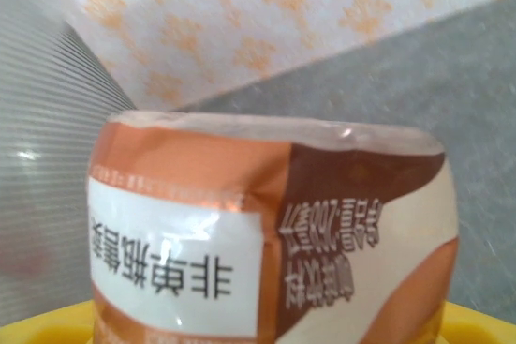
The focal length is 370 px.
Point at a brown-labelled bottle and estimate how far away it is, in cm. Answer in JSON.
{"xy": [270, 252], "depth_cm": 4.8}
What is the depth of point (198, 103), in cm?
52.9
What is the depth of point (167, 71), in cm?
50.1
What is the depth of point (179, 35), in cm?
45.9
